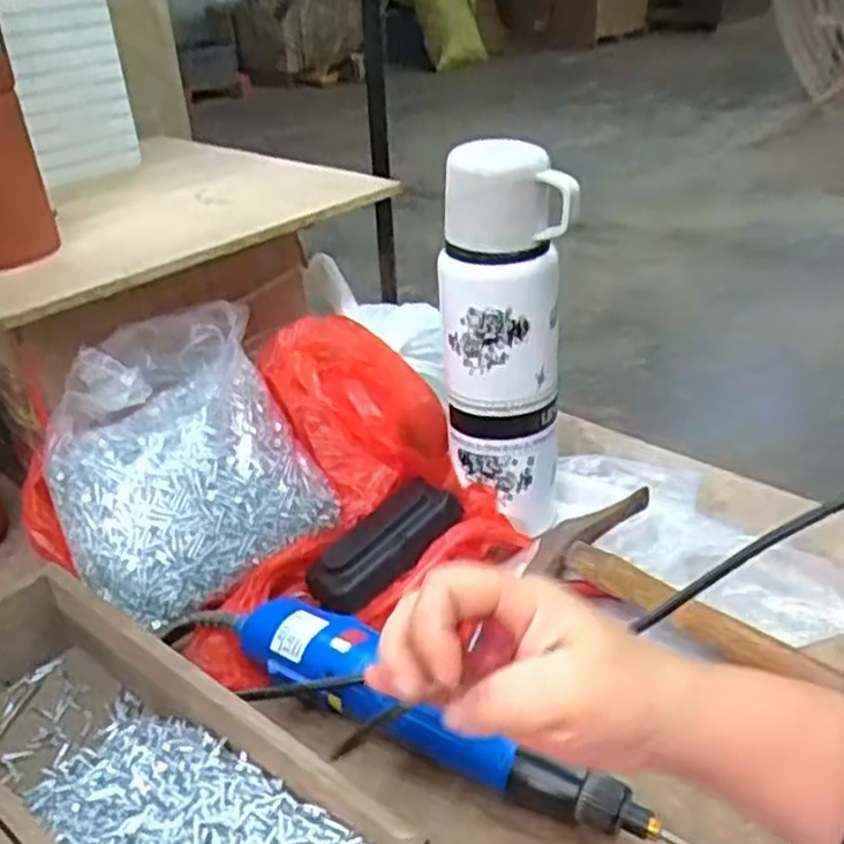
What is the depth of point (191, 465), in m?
0.52
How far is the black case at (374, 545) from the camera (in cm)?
55.1
